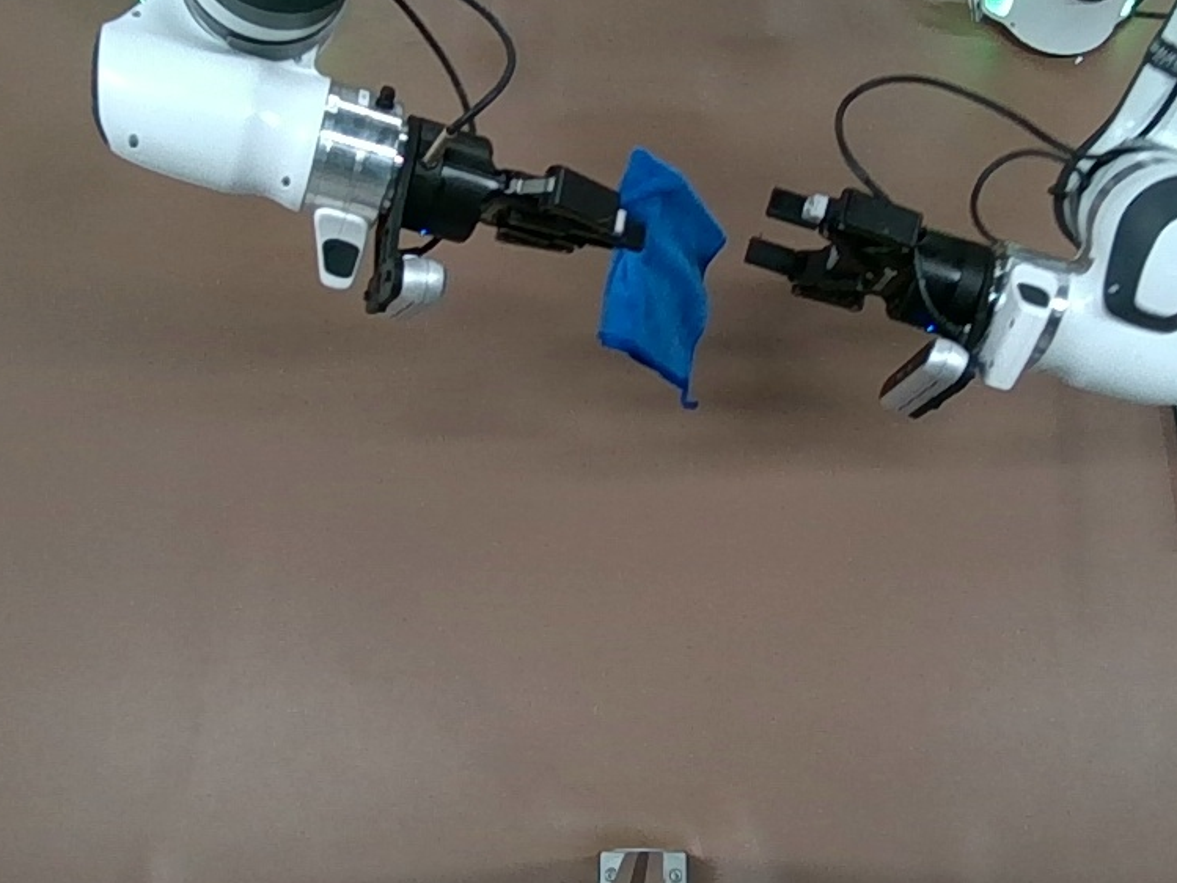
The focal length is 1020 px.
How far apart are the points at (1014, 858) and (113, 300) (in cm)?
112.7
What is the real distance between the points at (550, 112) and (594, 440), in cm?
42.1
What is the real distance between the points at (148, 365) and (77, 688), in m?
0.353
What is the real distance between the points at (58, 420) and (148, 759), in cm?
38.9
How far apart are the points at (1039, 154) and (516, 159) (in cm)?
63.3
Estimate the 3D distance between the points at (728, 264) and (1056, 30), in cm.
50.9
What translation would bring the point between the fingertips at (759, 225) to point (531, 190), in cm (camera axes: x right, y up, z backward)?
-16.2, 0.7, 11.0
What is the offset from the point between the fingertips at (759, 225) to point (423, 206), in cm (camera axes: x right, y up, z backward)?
-23.2, -0.4, 11.3
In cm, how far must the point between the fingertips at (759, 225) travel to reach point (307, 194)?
33.0
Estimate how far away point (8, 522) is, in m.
1.100
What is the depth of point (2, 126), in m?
1.281
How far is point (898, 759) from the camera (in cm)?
99.9
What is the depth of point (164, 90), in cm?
58.8
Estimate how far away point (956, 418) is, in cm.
112.0
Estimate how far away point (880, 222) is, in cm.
70.8
